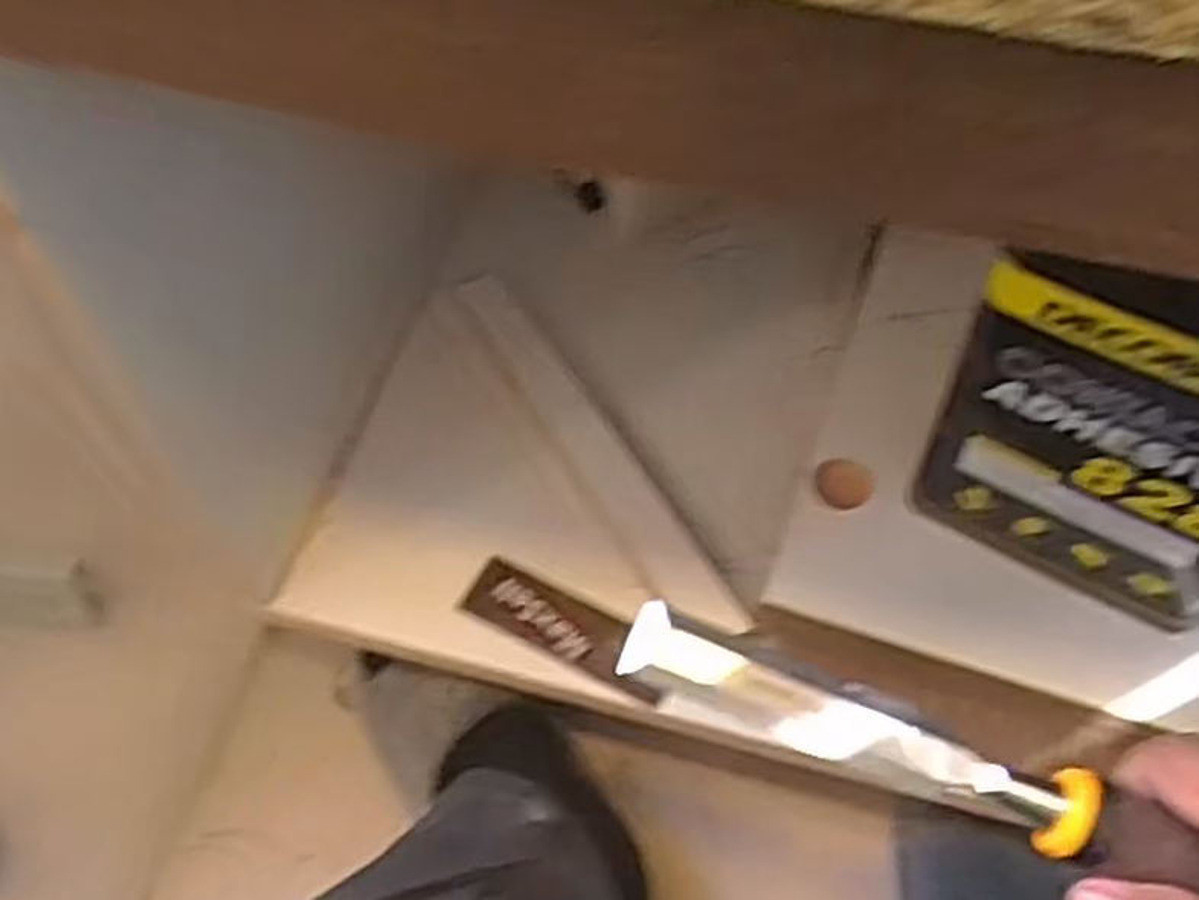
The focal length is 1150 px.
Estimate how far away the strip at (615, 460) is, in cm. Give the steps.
Edges: (467, 280), (718, 626)
Physical size ~ 27.0 cm
Size in pixels = sqrt((718 - 467)**2 + (626 - 280)**2) = 427 px
Depth = focal length * physical size / size in pixels = 1150 * 27.0 / 427 = 72.7 cm
